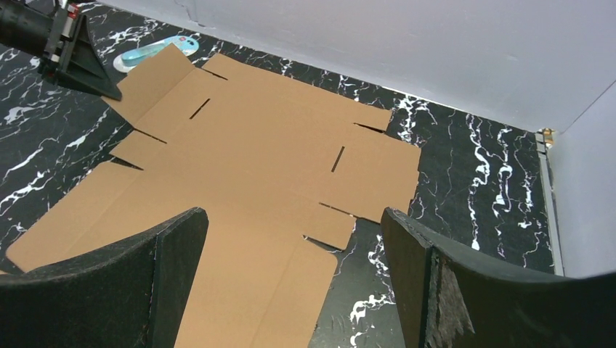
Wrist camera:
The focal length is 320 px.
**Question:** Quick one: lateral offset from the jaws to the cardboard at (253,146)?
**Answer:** left by 7.7 cm

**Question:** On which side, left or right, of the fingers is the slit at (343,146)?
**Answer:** right

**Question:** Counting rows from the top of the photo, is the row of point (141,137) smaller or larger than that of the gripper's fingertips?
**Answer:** smaller

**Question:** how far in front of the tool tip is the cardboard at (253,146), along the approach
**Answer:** 28.2 cm

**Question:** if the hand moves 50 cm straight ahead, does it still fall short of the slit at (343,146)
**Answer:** no

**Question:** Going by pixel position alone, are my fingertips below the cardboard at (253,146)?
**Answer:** yes

